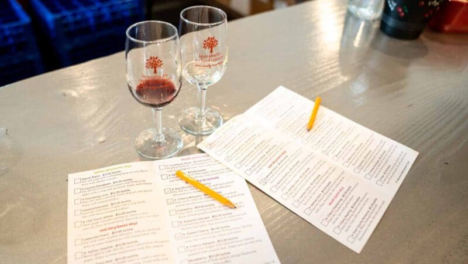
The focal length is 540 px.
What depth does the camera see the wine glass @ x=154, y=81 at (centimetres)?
61.8 cm.
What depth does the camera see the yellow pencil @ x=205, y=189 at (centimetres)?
61.7 cm.
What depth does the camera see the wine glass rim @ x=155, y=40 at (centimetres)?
60.8 cm.
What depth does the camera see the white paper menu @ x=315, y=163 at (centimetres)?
66.8 cm.
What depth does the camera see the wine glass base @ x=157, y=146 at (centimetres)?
67.1 cm.
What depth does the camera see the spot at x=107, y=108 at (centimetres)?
73.0 cm.
